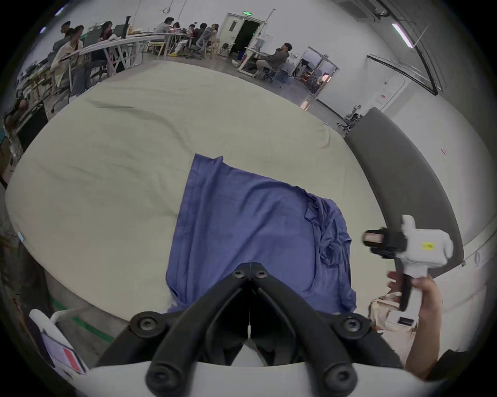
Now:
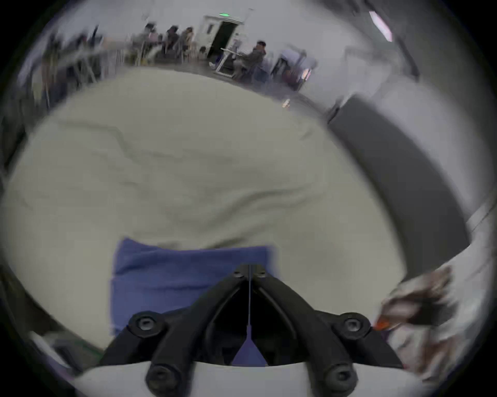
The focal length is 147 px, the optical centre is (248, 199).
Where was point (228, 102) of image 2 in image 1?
[260, 102]
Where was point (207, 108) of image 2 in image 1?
[243, 106]
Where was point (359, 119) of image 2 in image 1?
[374, 132]
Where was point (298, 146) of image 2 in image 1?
[320, 152]
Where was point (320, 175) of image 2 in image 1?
[336, 180]
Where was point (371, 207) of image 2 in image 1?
[376, 214]
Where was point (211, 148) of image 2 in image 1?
[251, 144]
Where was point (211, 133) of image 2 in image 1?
[250, 130]
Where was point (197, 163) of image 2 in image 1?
[242, 155]
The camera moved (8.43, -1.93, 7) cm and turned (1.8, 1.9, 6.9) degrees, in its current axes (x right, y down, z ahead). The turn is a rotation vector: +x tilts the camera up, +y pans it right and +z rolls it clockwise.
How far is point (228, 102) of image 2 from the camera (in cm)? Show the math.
Match in image 1: (260, 102)
Lens distortion: too large to triangulate
Depth ≈ 68.7 cm
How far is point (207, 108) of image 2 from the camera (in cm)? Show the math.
Match in image 1: (243, 106)
Lens distortion: too large to triangulate
Depth ≈ 56.1 cm
